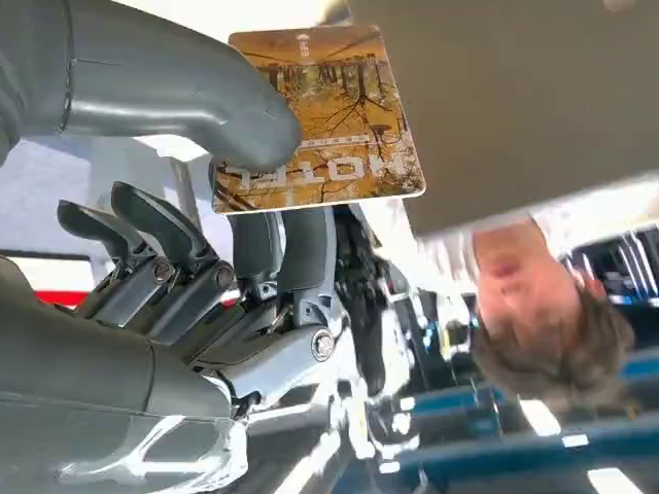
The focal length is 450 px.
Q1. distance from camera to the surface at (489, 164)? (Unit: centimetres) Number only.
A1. 27.2

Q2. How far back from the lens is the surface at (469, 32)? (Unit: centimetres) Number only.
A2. 30.2

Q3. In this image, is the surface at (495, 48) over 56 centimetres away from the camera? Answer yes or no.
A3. No.

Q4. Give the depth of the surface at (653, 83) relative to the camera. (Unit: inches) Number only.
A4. 10.3

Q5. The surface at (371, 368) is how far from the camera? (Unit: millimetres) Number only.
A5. 1978

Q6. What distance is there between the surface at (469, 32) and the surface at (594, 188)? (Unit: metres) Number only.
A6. 0.131

